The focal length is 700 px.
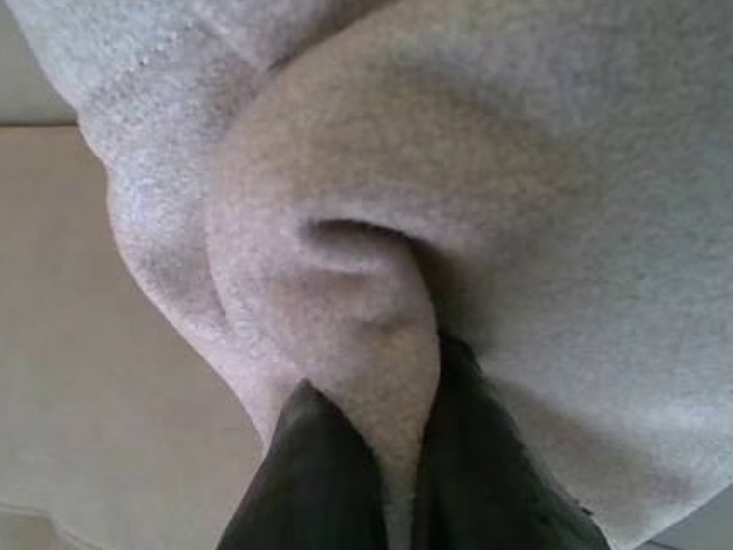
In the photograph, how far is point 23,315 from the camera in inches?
18.11

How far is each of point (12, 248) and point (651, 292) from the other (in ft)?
1.58

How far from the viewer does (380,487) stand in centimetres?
6.5

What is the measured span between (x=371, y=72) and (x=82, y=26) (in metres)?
0.04

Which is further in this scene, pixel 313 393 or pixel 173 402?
pixel 173 402

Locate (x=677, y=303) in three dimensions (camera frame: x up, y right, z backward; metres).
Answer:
(-0.003, 0.035, -0.082)

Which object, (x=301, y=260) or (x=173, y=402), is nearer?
(x=301, y=260)

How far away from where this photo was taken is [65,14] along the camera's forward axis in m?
0.08

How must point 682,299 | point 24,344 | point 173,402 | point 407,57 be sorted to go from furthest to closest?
point 24,344 → point 173,402 → point 682,299 → point 407,57

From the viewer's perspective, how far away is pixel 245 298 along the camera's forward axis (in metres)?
0.07

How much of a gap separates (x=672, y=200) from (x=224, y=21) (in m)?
0.05

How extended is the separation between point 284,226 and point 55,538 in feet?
1.48

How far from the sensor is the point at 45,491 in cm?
43.9

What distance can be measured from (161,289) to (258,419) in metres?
0.02

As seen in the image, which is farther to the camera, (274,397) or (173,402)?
(173,402)

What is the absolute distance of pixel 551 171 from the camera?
65mm

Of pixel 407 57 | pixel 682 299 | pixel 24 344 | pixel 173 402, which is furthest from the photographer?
pixel 24 344

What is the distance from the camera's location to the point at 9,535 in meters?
0.45

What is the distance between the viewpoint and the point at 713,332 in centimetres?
8.9

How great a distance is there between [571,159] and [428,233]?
0.01 meters

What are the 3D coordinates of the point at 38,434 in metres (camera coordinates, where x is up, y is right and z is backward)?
(-0.107, -0.220, -0.444)

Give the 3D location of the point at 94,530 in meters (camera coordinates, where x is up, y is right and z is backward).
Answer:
(-0.160, -0.170, -0.414)

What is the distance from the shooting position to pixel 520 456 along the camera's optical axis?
0.207 feet
